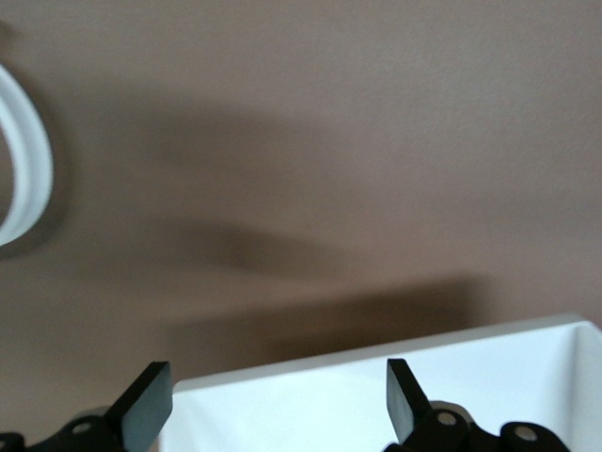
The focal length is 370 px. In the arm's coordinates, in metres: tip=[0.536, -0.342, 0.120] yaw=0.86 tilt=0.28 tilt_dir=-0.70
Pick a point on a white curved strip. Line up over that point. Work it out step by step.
White curved strip: at (25, 137)
Where the gripper would land: (288, 254)
Error right in the image ≈ -0.163 m
Error up in the image ≈ 0.093 m
Image right, in the arm's axes = (cos(yaw), sin(yaw)) = (cos(0.86), sin(0.86)) = (0.652, 0.758)
Image up, in the arm's axes = (-sin(yaw), cos(yaw)) = (-0.758, 0.652)
Move = error right * image right + error up * image up = -0.163 * (0.652, 0.758) + 0.093 * (-0.758, 0.652) = (-0.177, -0.063) m
New position = tip + move = (0.536, -0.342) + (-0.177, -0.063) = (0.359, -0.405) m
Length of the move = sqrt((-0.177)^2 + (-0.063)^2) = 0.188 m
Already lined up (within 0.02 m)? 0.188 >= 0.02, so no
